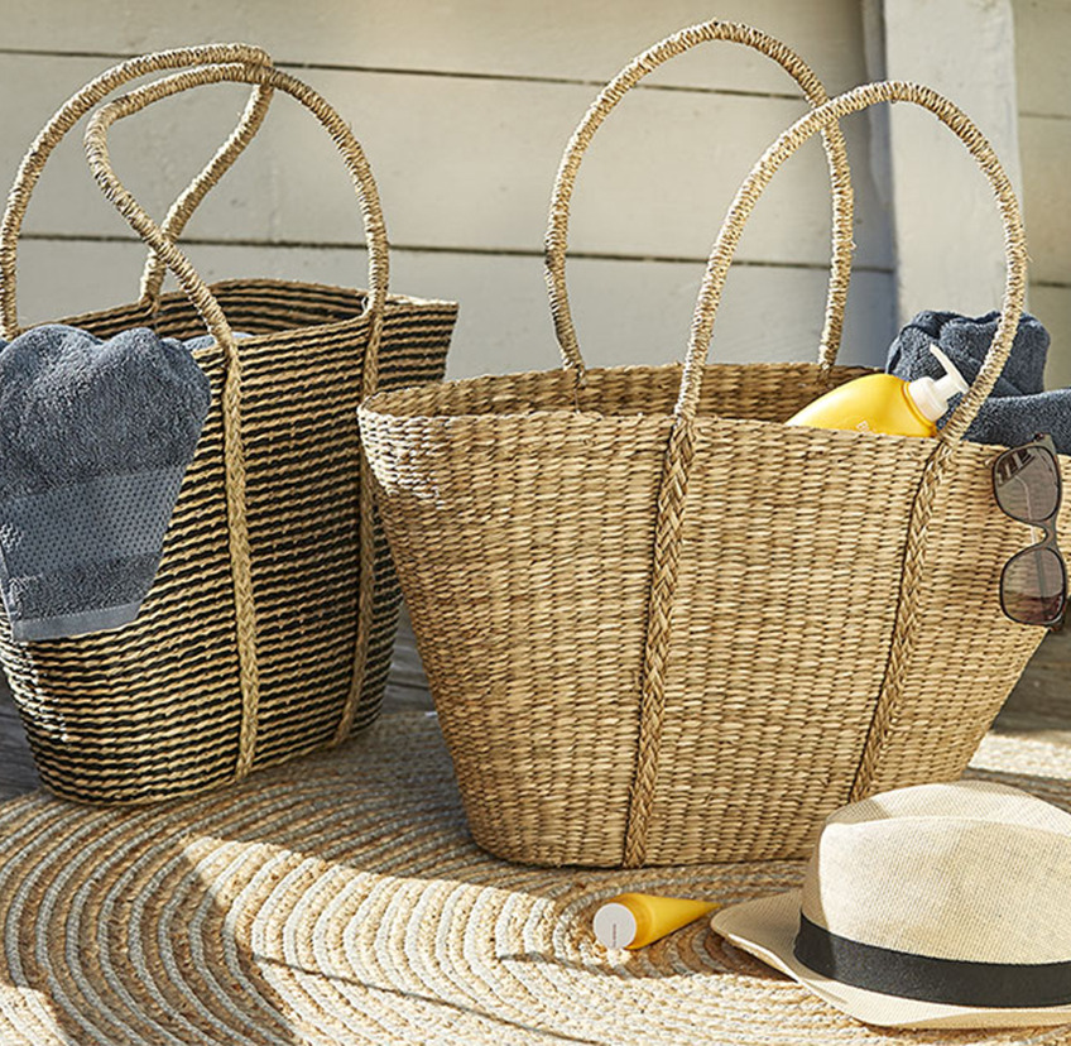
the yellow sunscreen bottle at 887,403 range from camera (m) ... 1.792
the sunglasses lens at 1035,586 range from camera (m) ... 1.712
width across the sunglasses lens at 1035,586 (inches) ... 2.1
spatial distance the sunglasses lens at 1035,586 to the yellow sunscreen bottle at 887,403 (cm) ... 18.0
